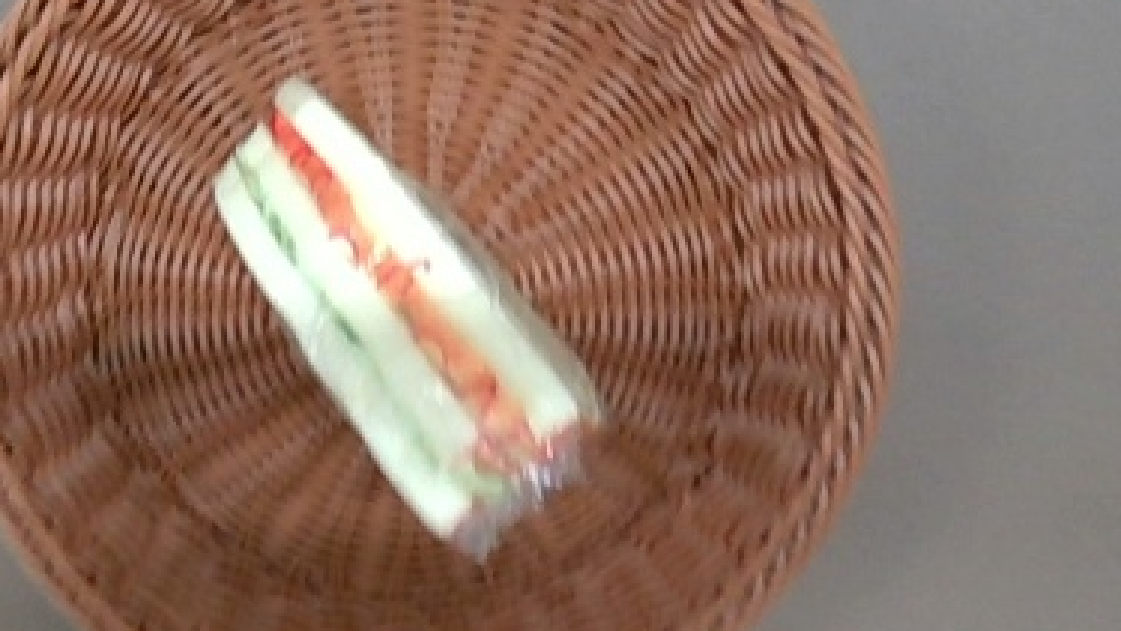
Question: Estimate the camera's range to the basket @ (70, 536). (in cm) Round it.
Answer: 38 centimetres

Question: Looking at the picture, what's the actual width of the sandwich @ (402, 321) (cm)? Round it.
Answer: 6 centimetres

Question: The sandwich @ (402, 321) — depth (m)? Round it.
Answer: 0.30 metres

